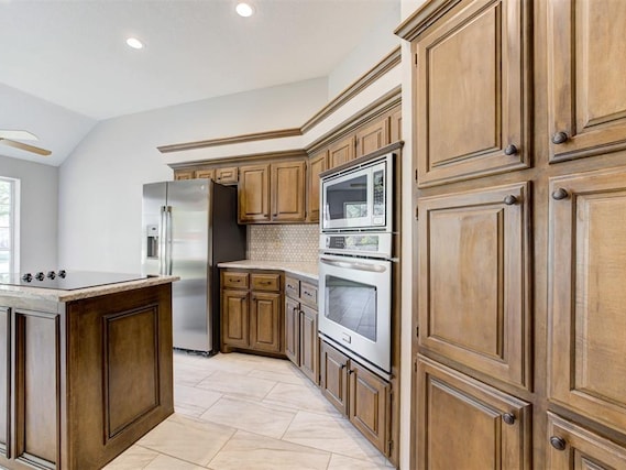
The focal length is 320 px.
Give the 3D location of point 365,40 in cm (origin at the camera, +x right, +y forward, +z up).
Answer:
(50, 310, 187)

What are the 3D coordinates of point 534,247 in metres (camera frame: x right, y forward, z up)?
(0.71, 1.04, -0.04)

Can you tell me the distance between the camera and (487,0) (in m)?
1.15

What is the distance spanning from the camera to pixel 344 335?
2.21 metres

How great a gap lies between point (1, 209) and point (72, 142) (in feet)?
4.68

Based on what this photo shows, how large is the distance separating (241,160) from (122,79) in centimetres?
173

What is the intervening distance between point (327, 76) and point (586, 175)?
11.4 feet

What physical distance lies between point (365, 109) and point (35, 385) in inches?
108

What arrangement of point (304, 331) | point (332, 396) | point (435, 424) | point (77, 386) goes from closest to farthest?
point (435, 424) < point (77, 386) < point (332, 396) < point (304, 331)

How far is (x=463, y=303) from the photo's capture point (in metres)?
1.26

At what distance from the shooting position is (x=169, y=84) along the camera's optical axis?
4.01 m

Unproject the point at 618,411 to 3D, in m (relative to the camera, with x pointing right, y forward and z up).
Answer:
(0.80, 0.85, -0.46)

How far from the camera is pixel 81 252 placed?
5220mm

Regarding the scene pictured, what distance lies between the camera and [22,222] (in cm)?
494

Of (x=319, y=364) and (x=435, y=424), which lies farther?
(x=319, y=364)

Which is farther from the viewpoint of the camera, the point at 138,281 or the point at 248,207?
the point at 248,207

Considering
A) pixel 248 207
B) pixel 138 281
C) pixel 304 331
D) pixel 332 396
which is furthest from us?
pixel 248 207

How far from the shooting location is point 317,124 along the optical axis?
130 inches

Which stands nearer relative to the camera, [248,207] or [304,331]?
[304,331]

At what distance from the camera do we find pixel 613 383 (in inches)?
34.1

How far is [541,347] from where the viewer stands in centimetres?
102

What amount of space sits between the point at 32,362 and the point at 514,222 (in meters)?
2.37

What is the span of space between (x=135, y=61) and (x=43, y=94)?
173 centimetres
